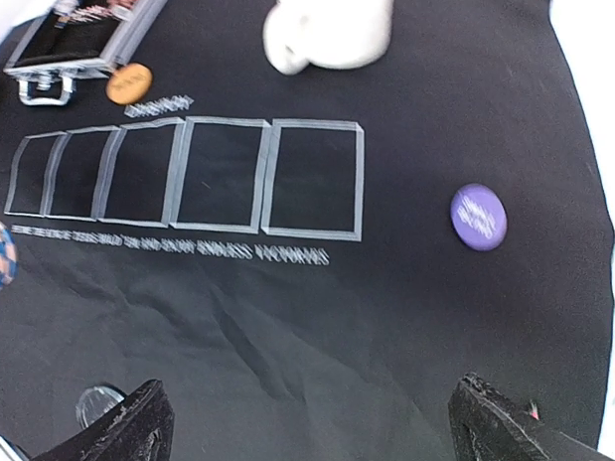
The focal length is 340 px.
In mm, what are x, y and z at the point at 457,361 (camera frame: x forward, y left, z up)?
(222, -111, -97)

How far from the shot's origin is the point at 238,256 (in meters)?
0.249

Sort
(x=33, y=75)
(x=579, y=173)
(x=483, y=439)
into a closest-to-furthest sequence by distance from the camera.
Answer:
(x=483, y=439), (x=579, y=173), (x=33, y=75)

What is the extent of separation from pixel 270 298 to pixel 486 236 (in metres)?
0.171

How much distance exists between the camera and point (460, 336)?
0.742 ft

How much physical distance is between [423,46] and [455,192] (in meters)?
0.154

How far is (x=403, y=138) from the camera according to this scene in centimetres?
26.3

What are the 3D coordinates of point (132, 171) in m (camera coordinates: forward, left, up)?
(0.271, 0.156, 0.052)

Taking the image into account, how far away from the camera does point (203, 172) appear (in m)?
0.266

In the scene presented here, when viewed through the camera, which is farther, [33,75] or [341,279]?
[33,75]

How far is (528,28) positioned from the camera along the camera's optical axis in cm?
28.9

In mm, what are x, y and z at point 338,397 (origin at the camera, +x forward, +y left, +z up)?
(221, -22, -120)

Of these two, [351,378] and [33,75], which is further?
[33,75]

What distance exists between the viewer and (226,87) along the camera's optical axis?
0.285 metres

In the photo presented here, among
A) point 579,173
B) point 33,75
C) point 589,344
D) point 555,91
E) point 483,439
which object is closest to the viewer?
point 483,439

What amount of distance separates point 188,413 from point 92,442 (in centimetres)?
19.6

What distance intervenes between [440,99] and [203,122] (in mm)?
211

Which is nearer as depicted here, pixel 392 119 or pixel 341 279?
pixel 341 279

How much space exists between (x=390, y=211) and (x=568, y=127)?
0.218 metres

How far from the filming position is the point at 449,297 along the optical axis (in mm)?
233

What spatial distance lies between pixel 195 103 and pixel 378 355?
0.261 metres

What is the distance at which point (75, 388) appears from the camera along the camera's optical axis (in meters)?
0.230

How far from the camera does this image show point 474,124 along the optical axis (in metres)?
0.263
